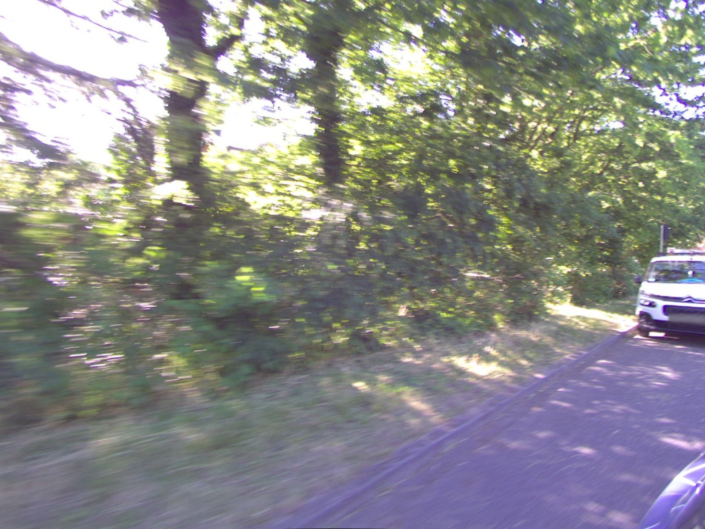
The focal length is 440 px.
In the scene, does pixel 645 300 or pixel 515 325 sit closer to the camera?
pixel 515 325

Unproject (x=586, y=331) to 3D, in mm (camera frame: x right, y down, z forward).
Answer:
(4495, 1243, 8589)

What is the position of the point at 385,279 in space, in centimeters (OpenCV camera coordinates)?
(39, 18, 531)

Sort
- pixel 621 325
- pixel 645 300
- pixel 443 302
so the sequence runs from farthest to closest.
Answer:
1. pixel 621 325
2. pixel 645 300
3. pixel 443 302

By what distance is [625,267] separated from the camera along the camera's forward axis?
661 inches

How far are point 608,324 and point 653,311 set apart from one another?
993 millimetres

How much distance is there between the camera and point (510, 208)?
7670mm

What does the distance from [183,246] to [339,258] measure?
1.71 meters

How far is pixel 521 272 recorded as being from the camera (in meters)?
8.60

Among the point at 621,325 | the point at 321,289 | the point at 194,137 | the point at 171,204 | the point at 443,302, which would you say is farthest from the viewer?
the point at 621,325

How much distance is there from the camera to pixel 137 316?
374 centimetres

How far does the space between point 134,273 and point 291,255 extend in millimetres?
1881

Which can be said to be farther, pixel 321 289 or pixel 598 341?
pixel 598 341

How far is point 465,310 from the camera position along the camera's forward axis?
7786mm

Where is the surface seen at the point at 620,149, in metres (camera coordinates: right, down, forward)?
(10.29, -4.28, 17.12)

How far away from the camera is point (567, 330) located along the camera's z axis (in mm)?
8797

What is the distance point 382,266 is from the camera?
17.0ft

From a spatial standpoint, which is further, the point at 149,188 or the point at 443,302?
the point at 443,302

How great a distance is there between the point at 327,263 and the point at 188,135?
5.79ft

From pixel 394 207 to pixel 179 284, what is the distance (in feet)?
8.56

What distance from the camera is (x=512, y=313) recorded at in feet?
28.7

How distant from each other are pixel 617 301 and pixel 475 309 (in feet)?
30.8

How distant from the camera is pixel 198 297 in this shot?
428cm
